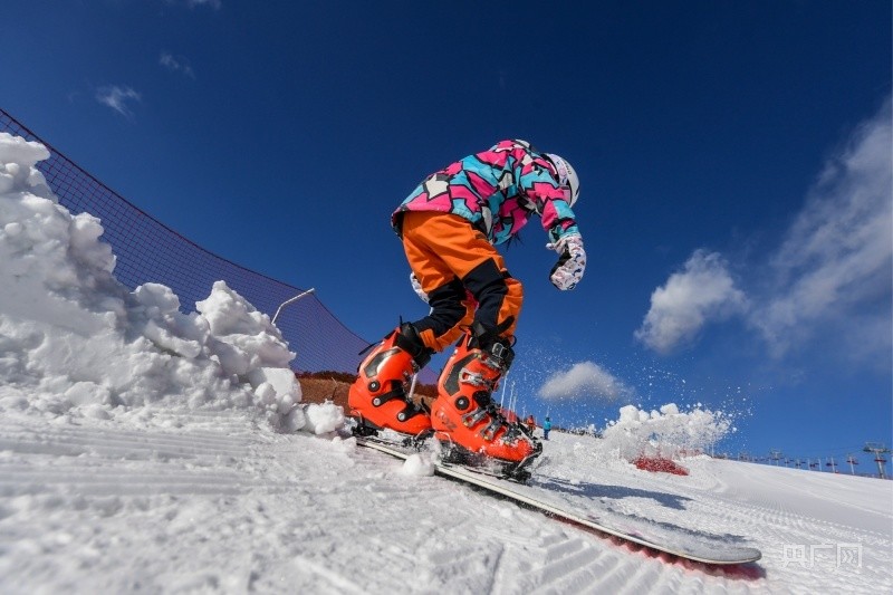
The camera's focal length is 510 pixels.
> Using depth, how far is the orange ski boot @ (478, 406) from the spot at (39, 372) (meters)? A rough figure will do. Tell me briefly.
About 1.0 m apart.
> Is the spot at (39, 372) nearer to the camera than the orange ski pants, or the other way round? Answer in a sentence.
The spot at (39, 372) is closer.
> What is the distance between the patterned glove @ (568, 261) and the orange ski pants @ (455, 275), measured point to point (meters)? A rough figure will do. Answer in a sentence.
I'd say 0.4 m.
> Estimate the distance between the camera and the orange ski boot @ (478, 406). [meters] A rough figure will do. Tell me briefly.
Depth: 1.3 m.
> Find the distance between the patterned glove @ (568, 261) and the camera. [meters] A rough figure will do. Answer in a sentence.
I'd estimate 1.6 m.
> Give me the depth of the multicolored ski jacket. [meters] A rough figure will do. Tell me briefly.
1.7 m, roughly.
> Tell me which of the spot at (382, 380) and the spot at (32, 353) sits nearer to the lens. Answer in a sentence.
Pretty sure it's the spot at (32, 353).
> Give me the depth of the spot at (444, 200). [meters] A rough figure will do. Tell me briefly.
Approximately 1.6 m.
